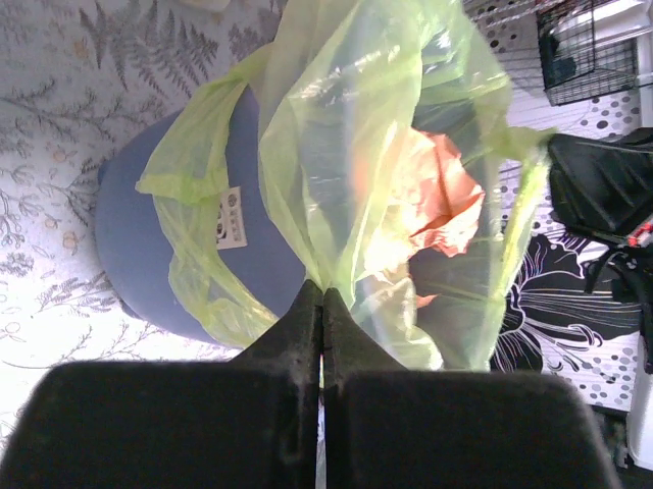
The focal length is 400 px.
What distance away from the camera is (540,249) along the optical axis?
0.79 meters

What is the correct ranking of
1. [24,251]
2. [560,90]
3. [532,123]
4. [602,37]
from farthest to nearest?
[532,123]
[560,90]
[602,37]
[24,251]

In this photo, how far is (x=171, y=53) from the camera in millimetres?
412

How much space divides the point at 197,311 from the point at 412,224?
139 mm

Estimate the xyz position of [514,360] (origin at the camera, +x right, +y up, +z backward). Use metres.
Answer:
(0.397, -0.231, -0.830)

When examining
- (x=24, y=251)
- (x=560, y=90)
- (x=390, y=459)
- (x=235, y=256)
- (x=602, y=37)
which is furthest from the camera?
(x=560, y=90)

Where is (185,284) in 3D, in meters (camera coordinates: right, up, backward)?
(-0.084, -0.020, -0.235)

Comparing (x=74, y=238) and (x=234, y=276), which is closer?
(x=234, y=276)

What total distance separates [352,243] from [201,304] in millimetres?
125

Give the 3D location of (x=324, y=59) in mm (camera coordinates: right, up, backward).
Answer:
(-1, 74, -152)

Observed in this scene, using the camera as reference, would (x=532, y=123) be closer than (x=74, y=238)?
No

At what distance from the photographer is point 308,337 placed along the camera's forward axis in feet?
0.31

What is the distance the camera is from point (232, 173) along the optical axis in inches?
8.44

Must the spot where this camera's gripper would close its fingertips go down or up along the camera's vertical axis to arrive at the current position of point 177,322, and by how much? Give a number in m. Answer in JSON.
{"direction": "down", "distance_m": 0.039}

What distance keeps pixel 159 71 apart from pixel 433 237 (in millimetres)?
328

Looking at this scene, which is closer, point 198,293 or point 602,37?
point 198,293

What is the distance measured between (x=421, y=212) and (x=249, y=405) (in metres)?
0.23

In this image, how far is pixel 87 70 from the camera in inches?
13.33

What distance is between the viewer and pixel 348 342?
0.297 ft

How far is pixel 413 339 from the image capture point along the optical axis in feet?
0.63

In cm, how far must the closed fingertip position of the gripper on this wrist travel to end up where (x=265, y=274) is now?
5.8

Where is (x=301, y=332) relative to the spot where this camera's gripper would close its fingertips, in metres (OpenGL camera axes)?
(-0.004, -0.004, 0.053)

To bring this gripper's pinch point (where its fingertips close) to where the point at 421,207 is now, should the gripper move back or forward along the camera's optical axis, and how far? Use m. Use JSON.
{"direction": "forward", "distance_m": 0.097}

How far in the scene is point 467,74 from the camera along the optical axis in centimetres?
28.4

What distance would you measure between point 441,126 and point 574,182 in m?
0.11

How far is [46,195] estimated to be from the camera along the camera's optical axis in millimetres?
309

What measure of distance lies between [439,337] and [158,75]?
1.200 feet
